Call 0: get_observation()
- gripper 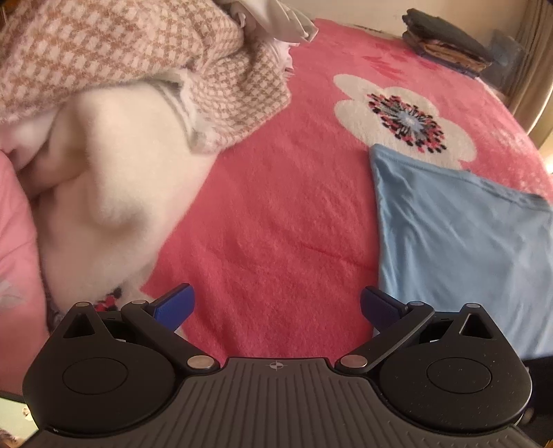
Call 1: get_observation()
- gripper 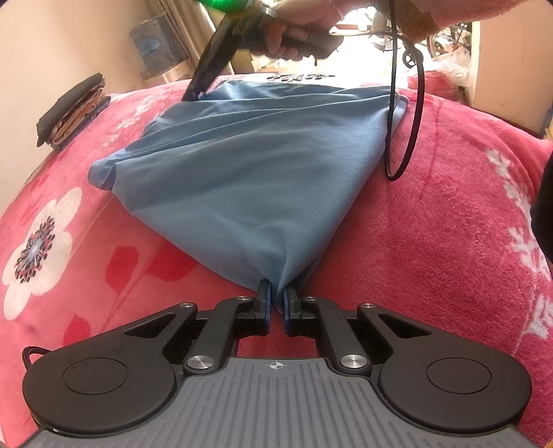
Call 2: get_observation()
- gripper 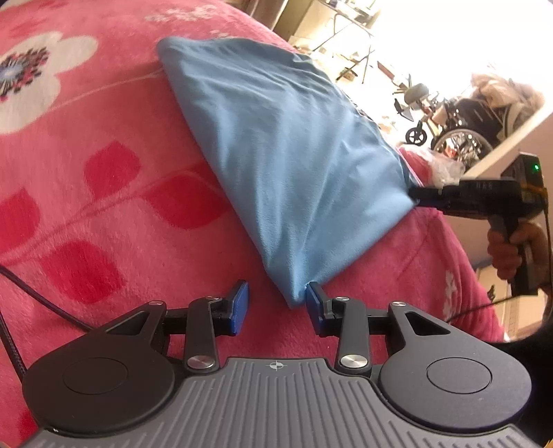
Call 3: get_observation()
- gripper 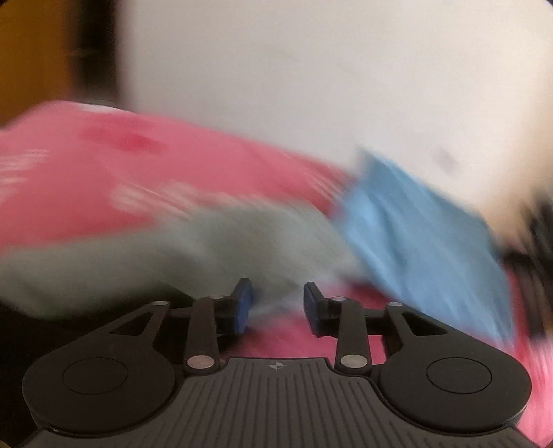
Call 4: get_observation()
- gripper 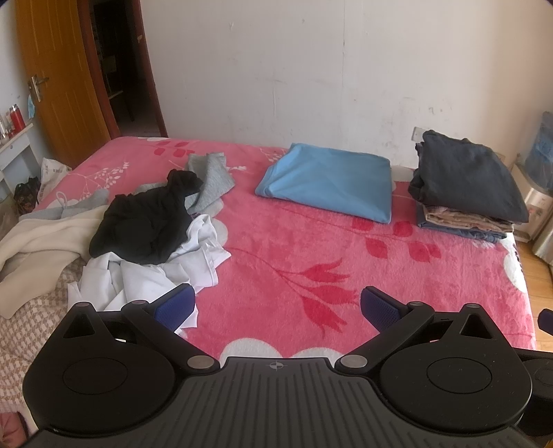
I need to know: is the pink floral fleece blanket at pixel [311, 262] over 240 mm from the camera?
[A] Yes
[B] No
[A]
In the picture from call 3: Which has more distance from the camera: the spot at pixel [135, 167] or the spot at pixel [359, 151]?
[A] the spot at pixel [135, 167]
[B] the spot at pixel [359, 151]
[B]
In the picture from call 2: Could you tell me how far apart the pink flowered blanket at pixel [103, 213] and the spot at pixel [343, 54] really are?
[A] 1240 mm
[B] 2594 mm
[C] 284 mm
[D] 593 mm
[B]
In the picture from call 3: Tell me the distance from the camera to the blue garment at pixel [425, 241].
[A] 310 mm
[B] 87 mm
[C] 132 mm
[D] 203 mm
[A]
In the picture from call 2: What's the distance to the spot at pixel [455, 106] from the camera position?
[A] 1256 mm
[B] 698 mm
[A]
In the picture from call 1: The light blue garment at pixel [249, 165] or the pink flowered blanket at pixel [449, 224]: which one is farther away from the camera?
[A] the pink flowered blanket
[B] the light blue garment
[B]
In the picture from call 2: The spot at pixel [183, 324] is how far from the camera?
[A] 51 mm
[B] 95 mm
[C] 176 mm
[B]
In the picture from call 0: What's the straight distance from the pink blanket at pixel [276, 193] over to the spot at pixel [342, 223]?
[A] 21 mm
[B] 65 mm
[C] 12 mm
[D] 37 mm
[B]
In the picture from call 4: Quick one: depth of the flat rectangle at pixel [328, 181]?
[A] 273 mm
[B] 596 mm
[B]
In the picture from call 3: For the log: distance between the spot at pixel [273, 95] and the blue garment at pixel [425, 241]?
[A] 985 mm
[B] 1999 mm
[A]
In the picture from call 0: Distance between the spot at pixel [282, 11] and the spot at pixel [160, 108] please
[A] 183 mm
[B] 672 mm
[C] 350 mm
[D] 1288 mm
[A]
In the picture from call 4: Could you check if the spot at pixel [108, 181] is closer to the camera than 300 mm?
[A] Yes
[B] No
[B]
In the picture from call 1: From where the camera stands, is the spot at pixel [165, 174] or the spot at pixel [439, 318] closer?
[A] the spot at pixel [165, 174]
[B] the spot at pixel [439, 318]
[B]
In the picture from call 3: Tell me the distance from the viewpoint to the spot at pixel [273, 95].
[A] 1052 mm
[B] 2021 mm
[A]
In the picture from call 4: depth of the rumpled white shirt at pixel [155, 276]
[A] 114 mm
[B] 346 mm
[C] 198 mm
[B]
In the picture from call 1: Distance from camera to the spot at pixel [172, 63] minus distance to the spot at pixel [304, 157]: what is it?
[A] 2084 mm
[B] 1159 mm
[B]
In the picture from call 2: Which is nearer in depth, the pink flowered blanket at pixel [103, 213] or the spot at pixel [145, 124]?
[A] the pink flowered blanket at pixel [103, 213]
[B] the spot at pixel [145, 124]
[A]
